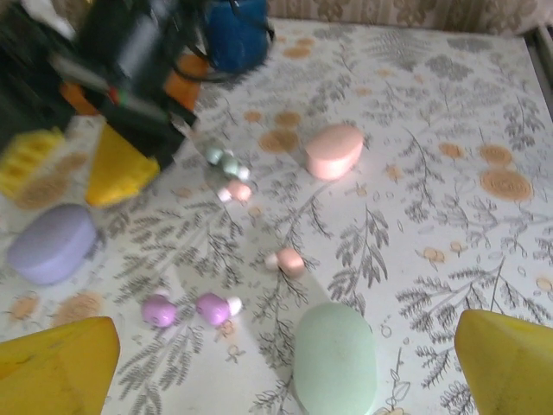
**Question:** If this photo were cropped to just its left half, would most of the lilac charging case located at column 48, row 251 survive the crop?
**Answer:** yes

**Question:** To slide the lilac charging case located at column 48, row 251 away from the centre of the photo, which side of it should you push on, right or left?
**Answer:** right

